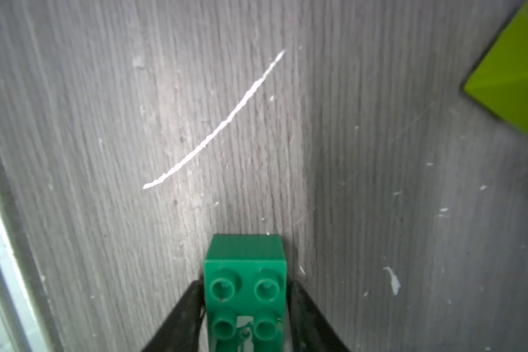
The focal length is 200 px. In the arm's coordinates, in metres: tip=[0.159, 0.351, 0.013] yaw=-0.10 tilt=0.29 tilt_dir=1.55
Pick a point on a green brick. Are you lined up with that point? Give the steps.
Green brick: at (245, 259)
Where the gripper would land: (250, 290)
Gap right in the picture ≈ -0.002 m
Gap up in the picture ≈ 0.025 m
Picture right, in the arm's axes = (cos(yaw), sin(yaw)) = (cos(-0.10), sin(-0.10)) = (0.995, -0.100)
Picture up, in the arm's axes = (-sin(yaw), cos(yaw)) = (0.100, 0.995)
Move = gap right · picture right + gap up · picture up = -0.002 · (0.995, -0.100) + 0.025 · (0.100, 0.995) = (0.001, 0.025) m
Goal = tip + move = (0.159, 0.351) + (0.001, 0.025) = (0.160, 0.376) m
Distance to move = √(0.001² + 0.025²) = 0.025 m
Lined up (within 0.02 m)? 0.025 ≥ 0.02, so no
